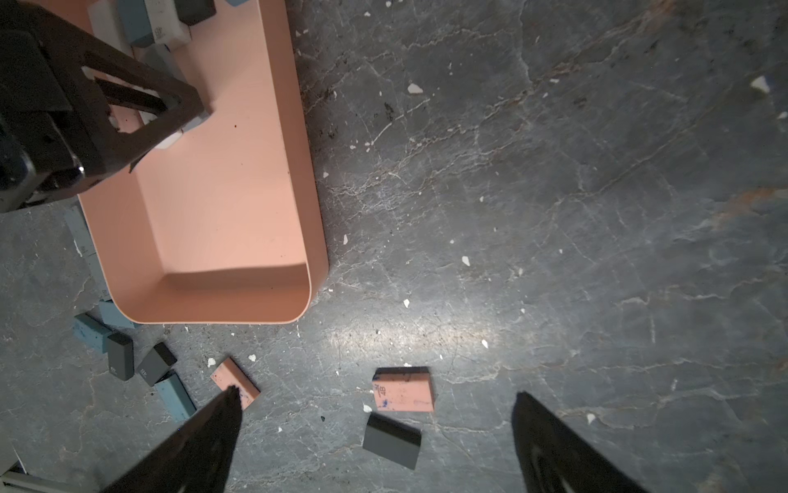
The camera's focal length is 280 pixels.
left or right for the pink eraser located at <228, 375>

left

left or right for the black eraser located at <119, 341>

left

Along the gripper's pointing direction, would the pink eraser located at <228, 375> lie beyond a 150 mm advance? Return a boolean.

false

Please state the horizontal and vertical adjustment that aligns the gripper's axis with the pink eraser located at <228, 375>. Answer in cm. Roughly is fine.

Shift 14 cm left and 13 cm down.

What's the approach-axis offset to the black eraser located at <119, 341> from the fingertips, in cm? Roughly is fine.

Around 16 cm forward.

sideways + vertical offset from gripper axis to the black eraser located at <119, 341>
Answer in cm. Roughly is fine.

Shift 28 cm left and 13 cm down.

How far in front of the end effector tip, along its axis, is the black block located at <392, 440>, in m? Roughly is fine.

Around 0.07 m forward.

